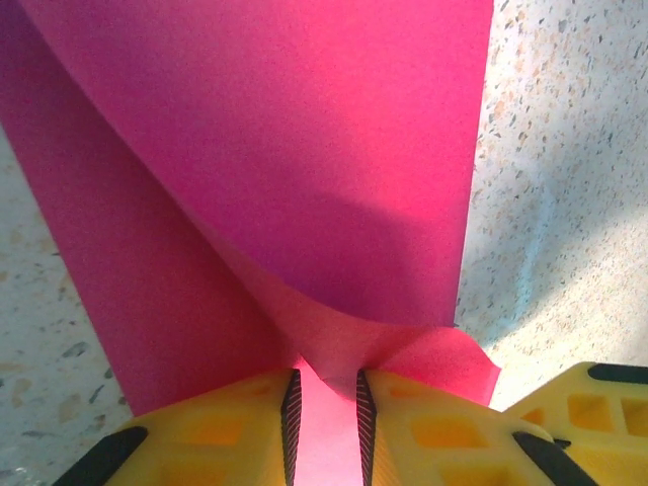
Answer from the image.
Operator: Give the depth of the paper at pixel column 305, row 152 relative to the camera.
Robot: 7 cm
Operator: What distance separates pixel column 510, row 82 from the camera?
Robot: 11 cm
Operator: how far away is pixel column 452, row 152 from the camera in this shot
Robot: 10 cm
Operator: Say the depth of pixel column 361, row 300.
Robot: 10 cm
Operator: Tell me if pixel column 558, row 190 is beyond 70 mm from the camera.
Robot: Yes
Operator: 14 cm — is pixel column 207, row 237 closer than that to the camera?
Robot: Yes
